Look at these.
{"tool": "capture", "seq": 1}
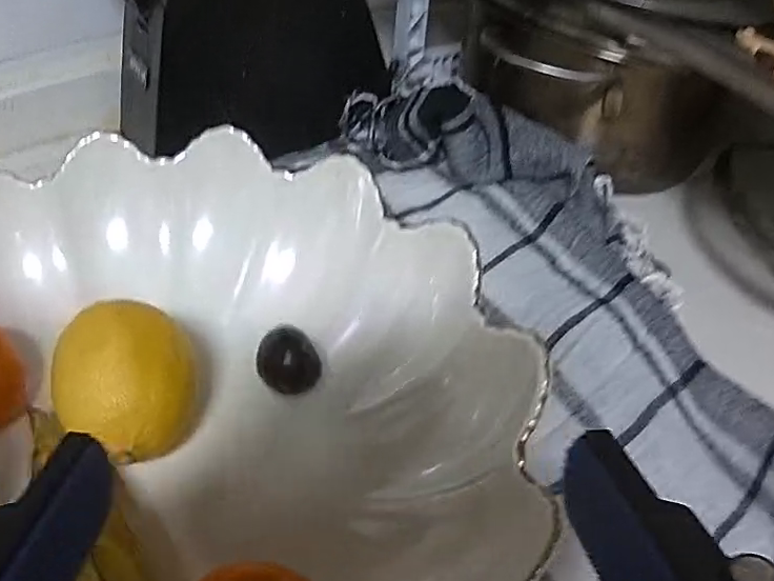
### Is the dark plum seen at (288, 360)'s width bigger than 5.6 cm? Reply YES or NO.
NO

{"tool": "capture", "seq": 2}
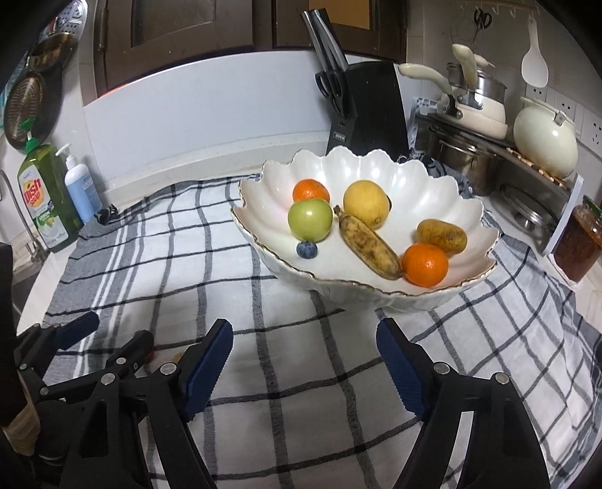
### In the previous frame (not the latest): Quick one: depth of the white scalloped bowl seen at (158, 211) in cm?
Approx. 29.6 cm

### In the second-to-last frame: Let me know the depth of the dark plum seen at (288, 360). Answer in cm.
Approx. 26.0 cm

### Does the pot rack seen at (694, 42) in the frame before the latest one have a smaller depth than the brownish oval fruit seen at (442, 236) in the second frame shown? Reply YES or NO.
NO

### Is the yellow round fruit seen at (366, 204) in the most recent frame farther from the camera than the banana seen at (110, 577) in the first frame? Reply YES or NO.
YES

